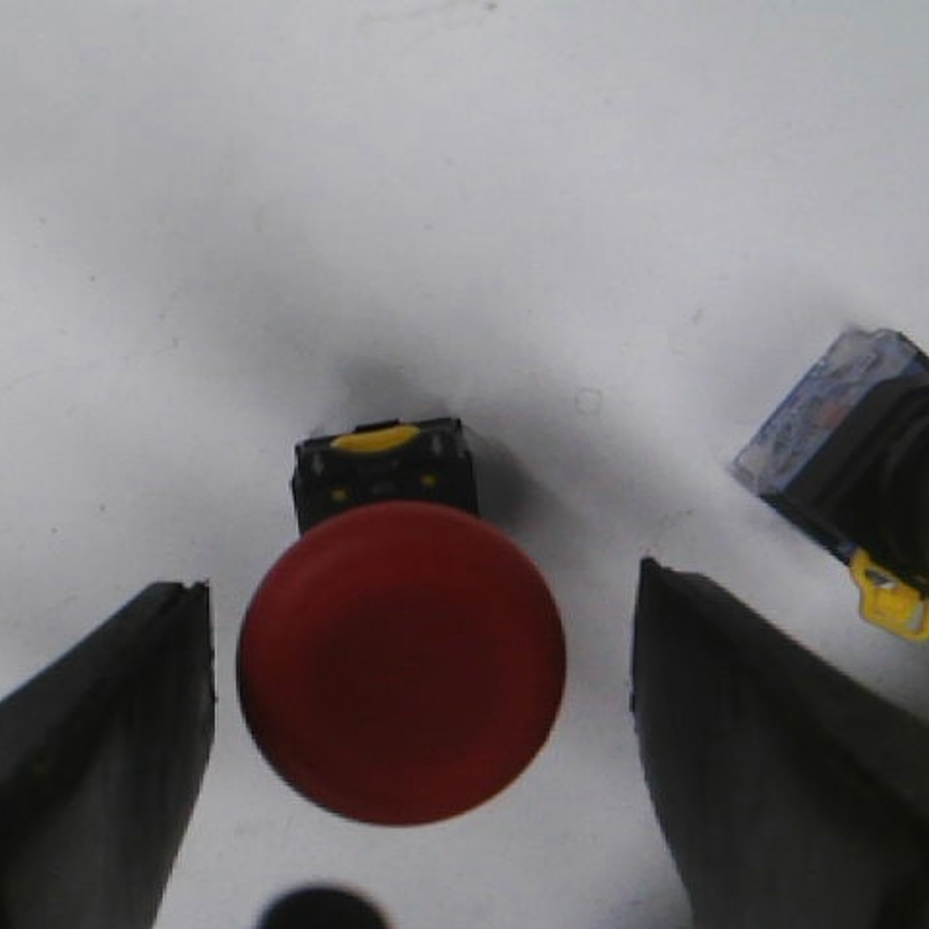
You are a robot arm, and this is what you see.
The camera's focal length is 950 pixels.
**Question:** What's the z-distance of the red button from the camera? (in centimetres)
**Answer:** 11.0 centimetres

**Question:** More than 8 centimetres wide: is that true of the red button? Write 1 for yes and 0 for no.
**Answer:** 0

